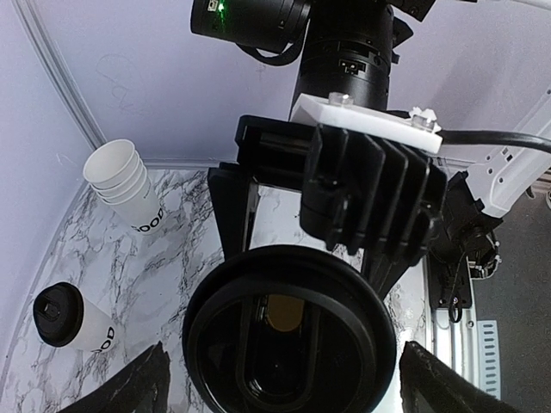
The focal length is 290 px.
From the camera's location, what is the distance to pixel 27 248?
0.45 metres

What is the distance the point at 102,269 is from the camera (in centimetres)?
44.8

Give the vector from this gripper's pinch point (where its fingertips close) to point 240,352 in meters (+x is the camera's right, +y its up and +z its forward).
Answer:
(-0.016, 0.002, 0.005)

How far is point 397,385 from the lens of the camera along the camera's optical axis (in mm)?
312

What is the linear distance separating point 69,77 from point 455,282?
0.84 metres

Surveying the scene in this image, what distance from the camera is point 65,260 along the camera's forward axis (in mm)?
464

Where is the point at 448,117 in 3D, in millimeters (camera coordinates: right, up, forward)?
(311, 175, 457)

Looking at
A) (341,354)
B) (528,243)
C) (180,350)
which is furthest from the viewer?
(528,243)

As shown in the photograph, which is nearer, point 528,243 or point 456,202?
point 456,202

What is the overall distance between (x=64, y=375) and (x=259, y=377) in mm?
466

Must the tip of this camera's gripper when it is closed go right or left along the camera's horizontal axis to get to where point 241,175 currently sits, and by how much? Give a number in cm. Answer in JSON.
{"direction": "left", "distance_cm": 2.0}

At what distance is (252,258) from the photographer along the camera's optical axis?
0.10 m

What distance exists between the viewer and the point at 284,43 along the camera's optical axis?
0.15m

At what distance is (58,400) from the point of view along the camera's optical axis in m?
0.31

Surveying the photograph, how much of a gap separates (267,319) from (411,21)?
44.4 centimetres

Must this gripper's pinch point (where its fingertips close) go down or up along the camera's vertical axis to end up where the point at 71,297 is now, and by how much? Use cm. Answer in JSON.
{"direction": "down", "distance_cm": 5.5}

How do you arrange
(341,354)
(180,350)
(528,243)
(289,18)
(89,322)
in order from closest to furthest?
(341,354) → (289,18) → (89,322) → (180,350) → (528,243)

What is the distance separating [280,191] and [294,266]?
41.4 cm

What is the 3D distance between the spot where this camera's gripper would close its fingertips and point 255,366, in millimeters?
16

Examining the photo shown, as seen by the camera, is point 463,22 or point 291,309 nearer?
point 291,309

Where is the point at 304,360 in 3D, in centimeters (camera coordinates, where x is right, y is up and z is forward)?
(0.9, -5.6, 10.0)

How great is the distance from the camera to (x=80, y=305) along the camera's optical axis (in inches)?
11.60

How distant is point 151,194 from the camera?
43.3 cm

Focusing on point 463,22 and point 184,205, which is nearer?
point 463,22

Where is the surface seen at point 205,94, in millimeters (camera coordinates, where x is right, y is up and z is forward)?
(-141, 221, 502)

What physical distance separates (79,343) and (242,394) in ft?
1.07

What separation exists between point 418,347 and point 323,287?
0.04 meters
